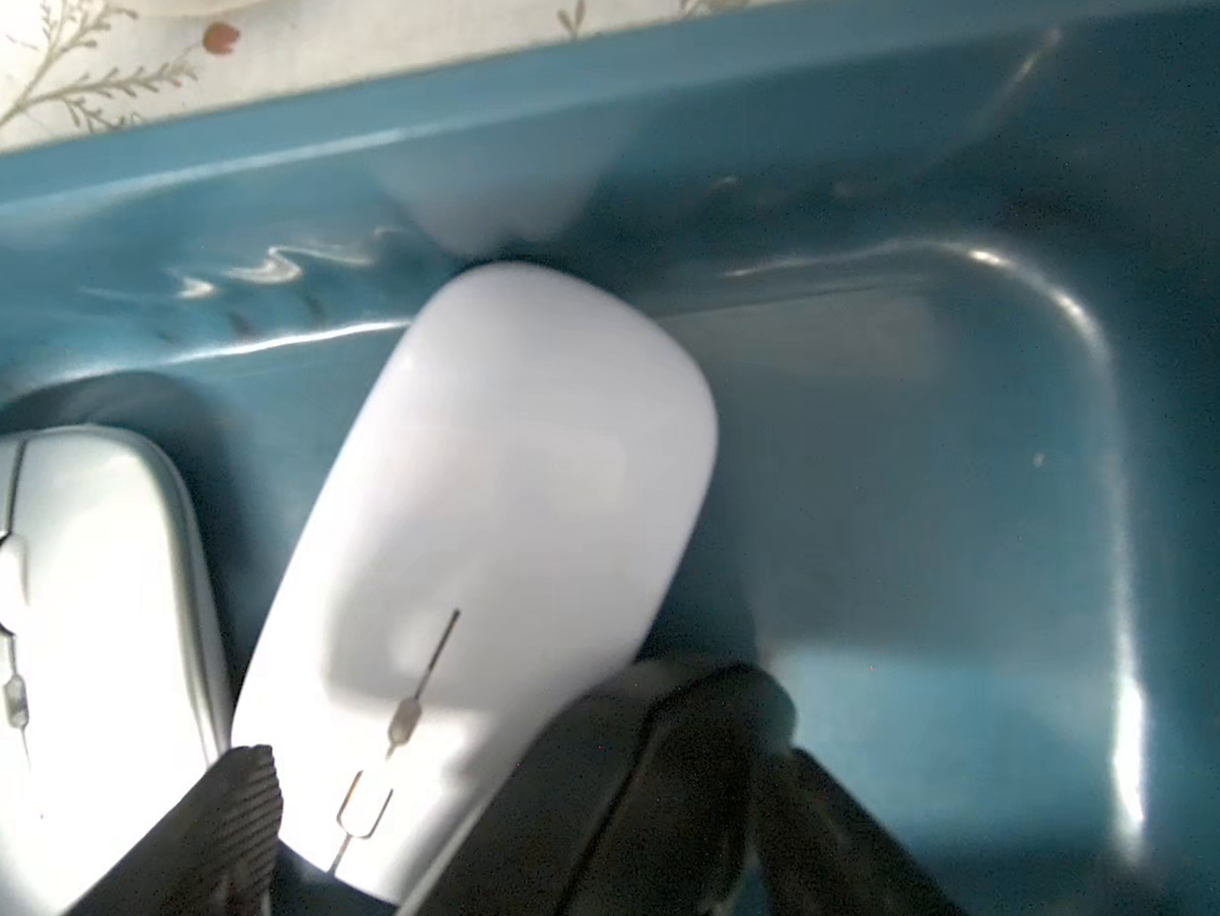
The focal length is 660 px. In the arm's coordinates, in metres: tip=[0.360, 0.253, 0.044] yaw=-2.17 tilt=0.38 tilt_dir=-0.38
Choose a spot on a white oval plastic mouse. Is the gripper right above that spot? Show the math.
White oval plastic mouse: pixel (62, 649)
Spot straight below the gripper: (529, 784)
Error right in the picture ~ -0.082 m
Error up in the picture ~ 0.010 m
Picture right, in the arm's axes = (cos(yaw), sin(yaw)) = (cos(-2.17), sin(-2.17)) = (-0.564, -0.826)
Picture up, in the arm's axes = (-sin(yaw), cos(yaw)) = (0.826, -0.564)
Move = error right * picture right + error up * picture up = -0.082 * (-0.564, -0.826) + 0.010 * (0.826, -0.564) = (0.055, 0.062) m
Goal = tip + move = (0.360, 0.253) + (0.055, 0.062) = (0.415, 0.315) m
Length of the move = sqrt(0.055**2 + 0.062**2) = 0.083 m
Lined up (within 0.02 m)? 0.083 >= 0.02, so no
